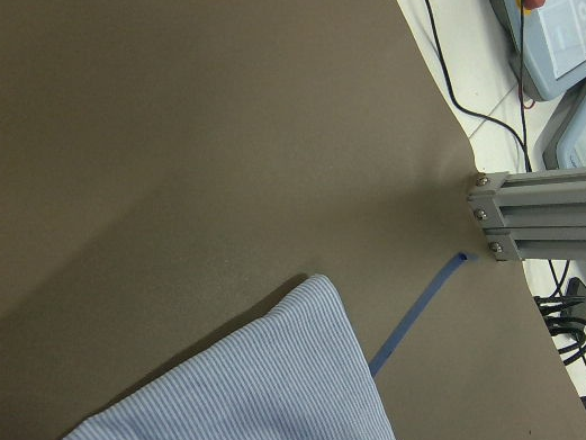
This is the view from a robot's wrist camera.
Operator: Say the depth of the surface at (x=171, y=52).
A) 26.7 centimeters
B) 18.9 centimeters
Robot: A)
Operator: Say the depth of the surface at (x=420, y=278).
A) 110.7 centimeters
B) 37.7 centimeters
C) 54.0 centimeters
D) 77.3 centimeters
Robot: B)
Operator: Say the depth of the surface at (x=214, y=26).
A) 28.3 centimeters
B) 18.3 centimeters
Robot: A)
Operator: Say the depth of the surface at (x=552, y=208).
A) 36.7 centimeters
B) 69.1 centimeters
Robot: A)
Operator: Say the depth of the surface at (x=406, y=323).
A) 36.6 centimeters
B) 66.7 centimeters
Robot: A)
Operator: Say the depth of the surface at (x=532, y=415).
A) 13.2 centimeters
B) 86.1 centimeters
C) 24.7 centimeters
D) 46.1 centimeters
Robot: D)
